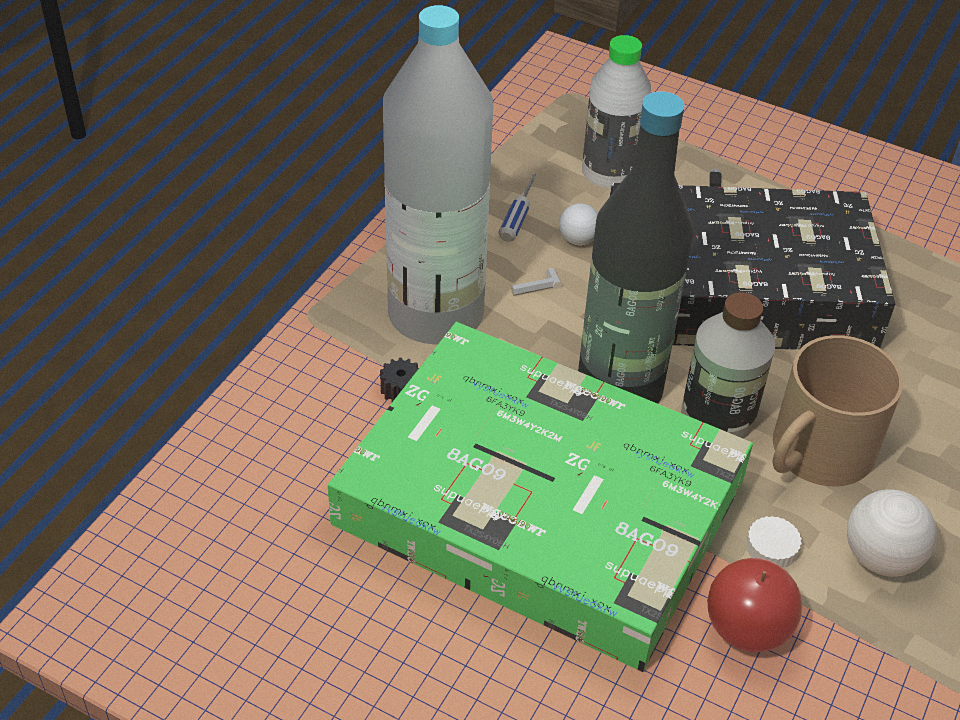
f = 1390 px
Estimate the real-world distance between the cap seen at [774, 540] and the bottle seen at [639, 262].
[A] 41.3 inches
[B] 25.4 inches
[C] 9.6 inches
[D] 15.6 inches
C
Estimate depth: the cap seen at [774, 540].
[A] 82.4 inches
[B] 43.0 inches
B
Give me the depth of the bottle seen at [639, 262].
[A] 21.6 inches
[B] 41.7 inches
B
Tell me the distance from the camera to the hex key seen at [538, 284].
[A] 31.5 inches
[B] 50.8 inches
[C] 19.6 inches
B
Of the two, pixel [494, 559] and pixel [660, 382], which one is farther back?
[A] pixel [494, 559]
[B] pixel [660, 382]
B
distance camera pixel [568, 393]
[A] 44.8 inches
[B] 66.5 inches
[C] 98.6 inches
A
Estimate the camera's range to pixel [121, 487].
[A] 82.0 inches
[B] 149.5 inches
A
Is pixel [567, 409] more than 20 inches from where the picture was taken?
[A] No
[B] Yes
B
